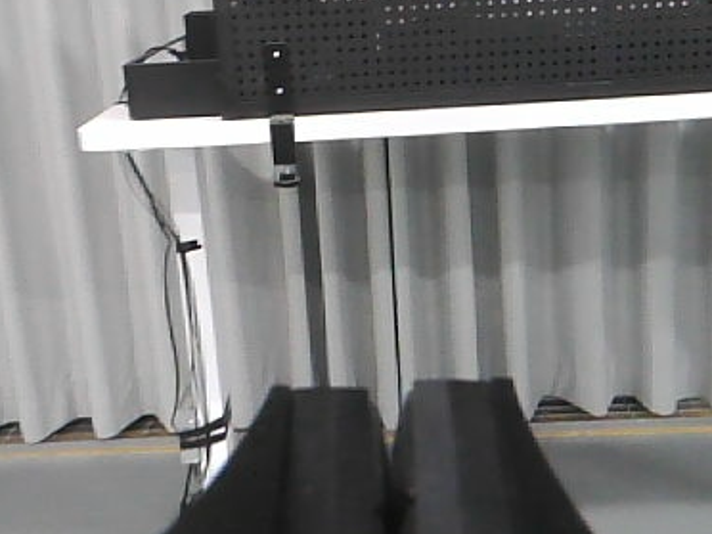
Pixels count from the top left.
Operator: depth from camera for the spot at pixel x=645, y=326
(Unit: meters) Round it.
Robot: 2.00 meters
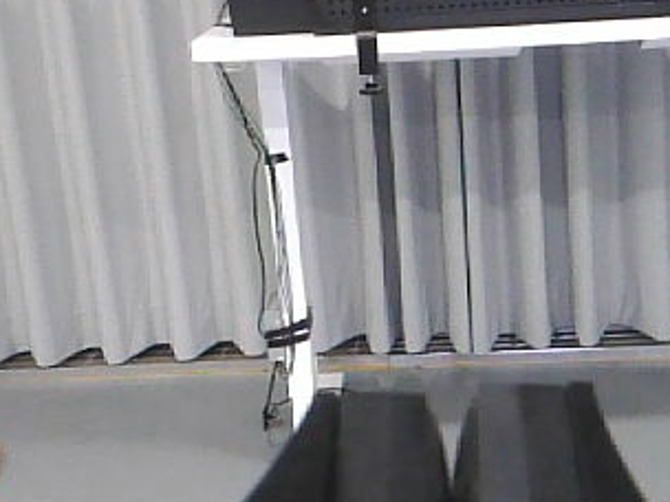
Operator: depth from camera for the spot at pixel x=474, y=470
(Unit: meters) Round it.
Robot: 0.10 meters
